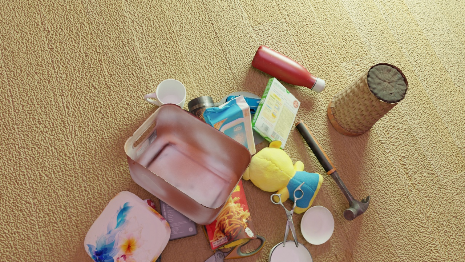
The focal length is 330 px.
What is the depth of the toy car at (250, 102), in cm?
98.4
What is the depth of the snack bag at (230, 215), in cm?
88.4
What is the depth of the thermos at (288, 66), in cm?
104.4
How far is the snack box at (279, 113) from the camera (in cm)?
98.0
